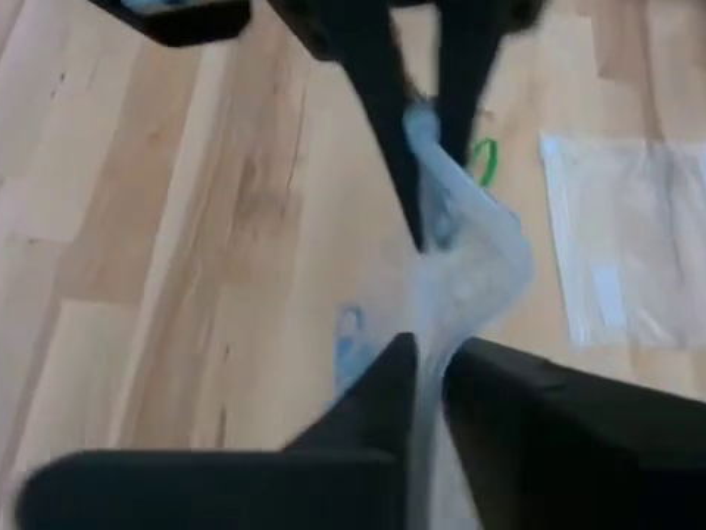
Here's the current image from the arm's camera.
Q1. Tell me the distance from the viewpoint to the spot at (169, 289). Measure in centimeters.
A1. about 29.7 cm

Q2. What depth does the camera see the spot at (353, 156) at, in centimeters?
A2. about 33.7 cm

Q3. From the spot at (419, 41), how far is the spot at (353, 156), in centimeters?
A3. about 12.1 cm

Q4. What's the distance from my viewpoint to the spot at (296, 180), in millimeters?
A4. about 327 mm

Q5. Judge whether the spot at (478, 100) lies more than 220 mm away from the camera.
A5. no

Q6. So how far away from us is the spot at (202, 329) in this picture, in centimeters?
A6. about 29.0 cm

